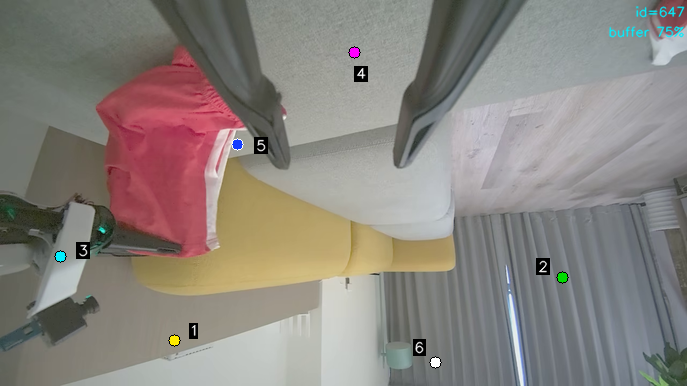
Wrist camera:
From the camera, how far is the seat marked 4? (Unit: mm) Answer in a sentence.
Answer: The scene depth at the seat marked 4 is 262 millimeters.
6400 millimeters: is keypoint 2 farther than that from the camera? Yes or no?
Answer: No
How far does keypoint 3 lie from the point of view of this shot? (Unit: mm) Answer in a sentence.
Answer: Keypoint 3 has a depth from the camera of 190 millimeters.
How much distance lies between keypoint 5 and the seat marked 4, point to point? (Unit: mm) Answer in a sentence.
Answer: The distance of keypoint 5 from the seat marked 4 is about 317 millimeters.
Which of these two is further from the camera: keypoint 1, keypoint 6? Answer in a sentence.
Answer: Between keypoint 1 and keypoint 6, the greater distance from the camera belongs to keypoint 6.
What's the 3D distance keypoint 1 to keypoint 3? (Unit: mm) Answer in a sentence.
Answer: The segment joining keypoint 1 and keypoint 3 has a length of 910 millimeters.
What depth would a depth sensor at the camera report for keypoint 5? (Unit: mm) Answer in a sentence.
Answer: Keypoint 5 sits 491 millimeters from the camera.
